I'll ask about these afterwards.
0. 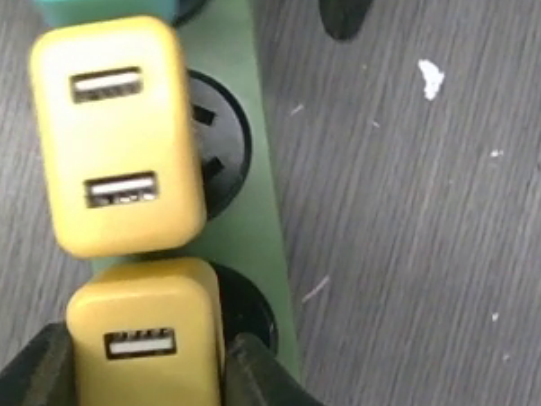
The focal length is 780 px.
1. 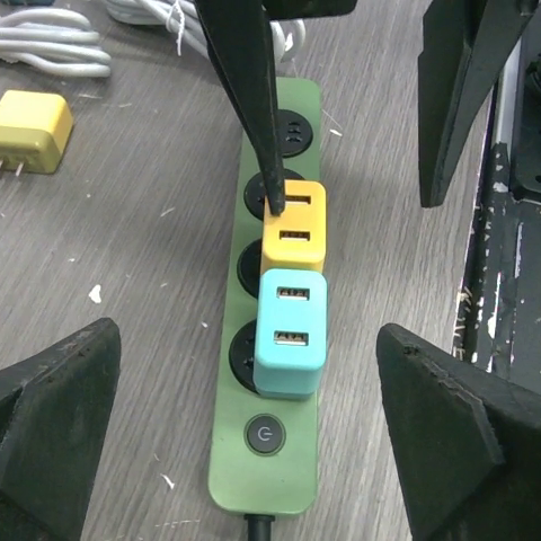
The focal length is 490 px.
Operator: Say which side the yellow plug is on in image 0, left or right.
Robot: left
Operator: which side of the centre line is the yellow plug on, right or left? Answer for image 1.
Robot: left
